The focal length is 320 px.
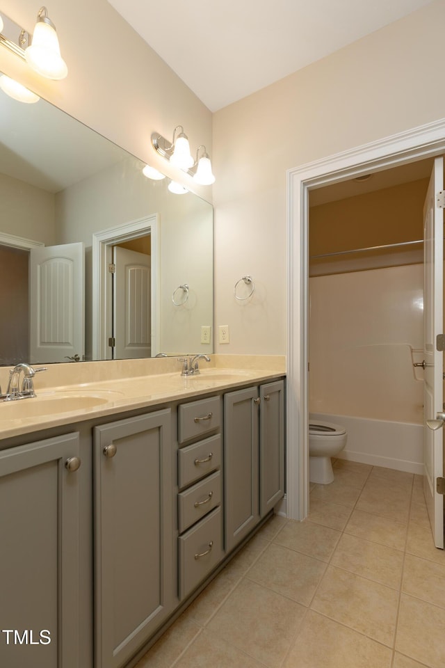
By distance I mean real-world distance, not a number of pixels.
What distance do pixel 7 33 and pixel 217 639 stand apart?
7.32ft

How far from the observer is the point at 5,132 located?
1.15 meters

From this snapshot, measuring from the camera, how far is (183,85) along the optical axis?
78.5 inches

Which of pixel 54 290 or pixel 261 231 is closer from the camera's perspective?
pixel 54 290

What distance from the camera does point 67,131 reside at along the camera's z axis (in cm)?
137

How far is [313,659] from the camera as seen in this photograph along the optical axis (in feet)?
3.34

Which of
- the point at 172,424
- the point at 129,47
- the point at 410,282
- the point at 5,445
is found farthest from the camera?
the point at 410,282

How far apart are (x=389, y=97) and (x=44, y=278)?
6.05ft

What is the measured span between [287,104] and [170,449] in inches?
80.3

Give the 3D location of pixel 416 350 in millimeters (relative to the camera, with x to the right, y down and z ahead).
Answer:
(1649, 139, 2703)

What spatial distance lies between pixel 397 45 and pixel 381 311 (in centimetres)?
186

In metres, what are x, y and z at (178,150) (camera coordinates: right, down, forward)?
(-0.26, -1.07, 1.86)

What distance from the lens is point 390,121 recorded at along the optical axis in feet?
5.20

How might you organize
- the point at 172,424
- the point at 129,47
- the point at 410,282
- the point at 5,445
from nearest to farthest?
1. the point at 5,445
2. the point at 172,424
3. the point at 129,47
4. the point at 410,282

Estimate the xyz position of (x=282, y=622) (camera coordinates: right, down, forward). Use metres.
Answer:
(0.22, 1.04, 1.15)

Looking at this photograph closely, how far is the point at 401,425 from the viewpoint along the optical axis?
8.55 feet

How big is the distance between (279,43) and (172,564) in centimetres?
248

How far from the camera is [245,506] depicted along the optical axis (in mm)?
1478

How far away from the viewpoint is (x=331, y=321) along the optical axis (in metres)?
3.13

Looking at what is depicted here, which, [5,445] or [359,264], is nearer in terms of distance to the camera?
[5,445]

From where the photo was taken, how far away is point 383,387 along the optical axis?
2.83 meters

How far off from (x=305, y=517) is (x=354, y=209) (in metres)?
2.69

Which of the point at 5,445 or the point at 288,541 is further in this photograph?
the point at 288,541
